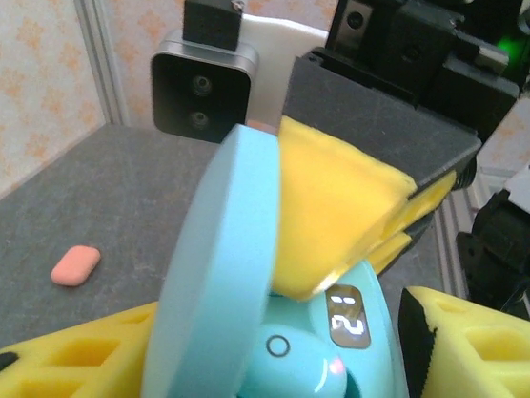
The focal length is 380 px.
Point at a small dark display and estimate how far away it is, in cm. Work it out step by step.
Location: (345, 314)
Edges: (344, 285), (351, 348)
Apparent span = √((351 - 344)² + (348 - 285)²) = 63 px
Actual span ≈ 1.4 cm
Depth = focal length · actual span / apparent span = 380 · 1.4 / 63 = 8.4 cm
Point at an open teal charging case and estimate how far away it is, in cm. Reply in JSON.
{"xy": [223, 274], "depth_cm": 5.4}
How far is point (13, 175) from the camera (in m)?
0.657
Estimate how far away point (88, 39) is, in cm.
76.3
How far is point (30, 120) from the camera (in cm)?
67.2
